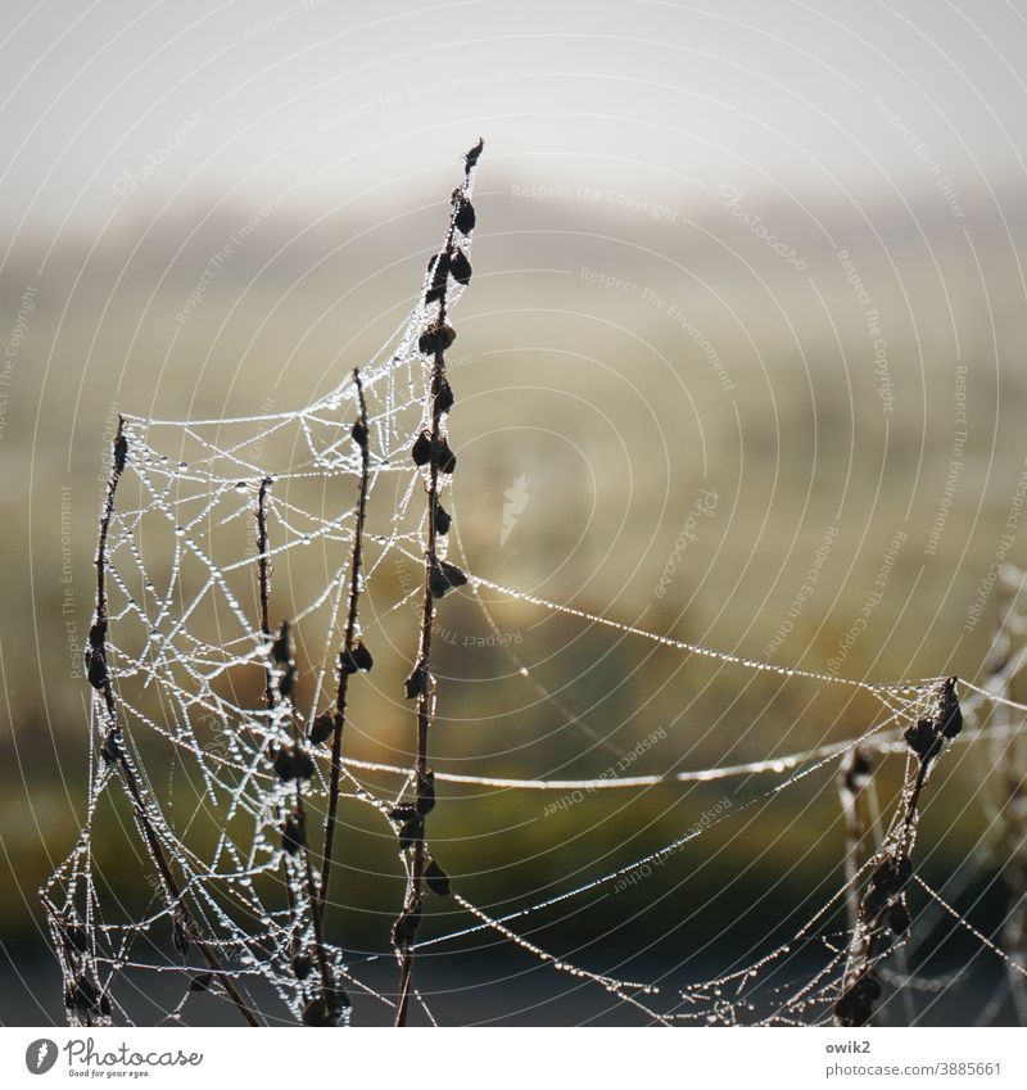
grip width for the thin branch seen at (117,741) ... 0.2 cm
point-to-point distance the dark seed pod seen at (949,710)–the dried plant stem seen at (428,611) ... 7.5 cm
the dark seed pod seen at (949,710) distance from viewpoint ... 23.8 cm
the dried plant stem seen at (428,611) z distance from camera ... 23.1 cm
